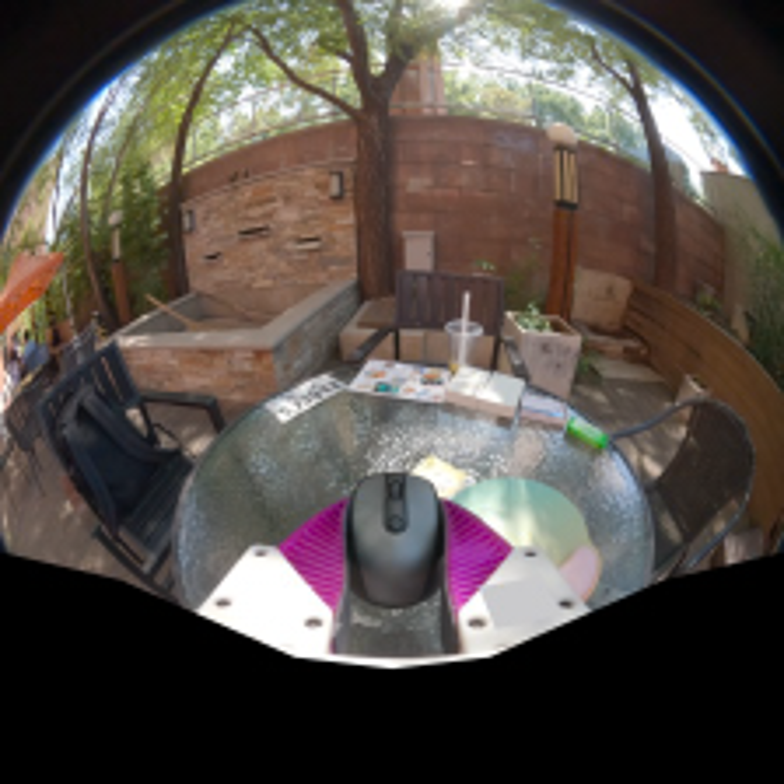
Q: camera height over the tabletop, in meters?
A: around 0.351 meters
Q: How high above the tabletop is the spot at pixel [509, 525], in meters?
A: around 0.000 meters
